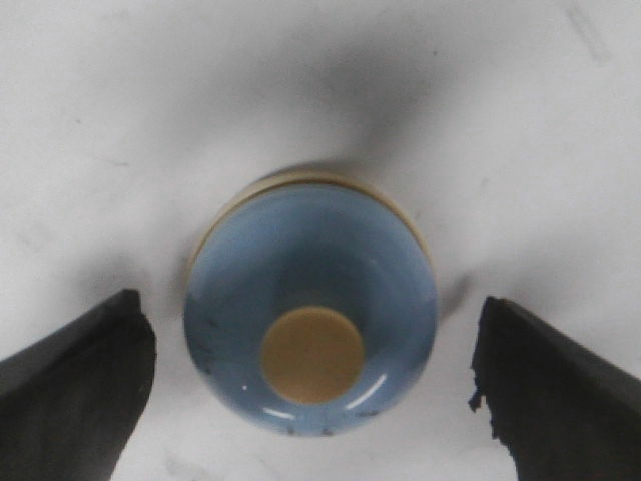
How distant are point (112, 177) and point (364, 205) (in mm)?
67

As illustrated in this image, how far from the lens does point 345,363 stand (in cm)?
9.3

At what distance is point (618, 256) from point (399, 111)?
0.072m

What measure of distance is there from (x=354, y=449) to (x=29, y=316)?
97 millimetres

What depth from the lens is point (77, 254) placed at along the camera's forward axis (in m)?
0.131

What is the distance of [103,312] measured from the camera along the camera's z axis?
94mm

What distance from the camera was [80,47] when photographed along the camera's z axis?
0.400ft

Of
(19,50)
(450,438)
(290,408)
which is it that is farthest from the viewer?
(450,438)

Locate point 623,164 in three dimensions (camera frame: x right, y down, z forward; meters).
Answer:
(0.079, -0.014, 0.130)

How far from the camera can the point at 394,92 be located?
126 mm

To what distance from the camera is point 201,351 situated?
0.342ft

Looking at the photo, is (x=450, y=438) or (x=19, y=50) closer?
(x=19, y=50)

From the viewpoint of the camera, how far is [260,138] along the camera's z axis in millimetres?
127

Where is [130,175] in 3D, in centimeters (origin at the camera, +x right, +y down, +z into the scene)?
(-4.9, -1.1, 12.8)

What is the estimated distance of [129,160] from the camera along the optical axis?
12.7 cm

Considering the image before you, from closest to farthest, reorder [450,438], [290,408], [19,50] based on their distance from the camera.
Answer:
[290,408], [19,50], [450,438]

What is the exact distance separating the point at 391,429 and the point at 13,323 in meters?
0.108

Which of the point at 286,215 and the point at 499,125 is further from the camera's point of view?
the point at 499,125

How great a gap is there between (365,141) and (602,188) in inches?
2.53

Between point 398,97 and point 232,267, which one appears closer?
point 232,267

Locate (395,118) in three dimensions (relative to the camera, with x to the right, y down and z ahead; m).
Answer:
(0.019, -0.026, 0.127)

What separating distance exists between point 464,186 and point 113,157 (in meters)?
0.091

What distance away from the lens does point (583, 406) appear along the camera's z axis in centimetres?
7.5
